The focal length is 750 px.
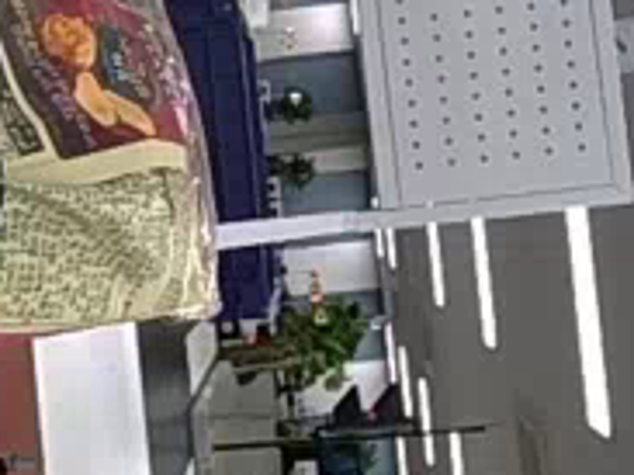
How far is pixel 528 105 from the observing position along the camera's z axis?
62.6 centimetres

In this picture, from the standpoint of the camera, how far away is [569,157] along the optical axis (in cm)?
63.1

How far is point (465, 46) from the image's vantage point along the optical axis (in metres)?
0.62

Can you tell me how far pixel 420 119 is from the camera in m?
0.62

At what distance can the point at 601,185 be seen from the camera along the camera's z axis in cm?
62.8

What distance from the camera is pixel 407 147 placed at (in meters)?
0.62
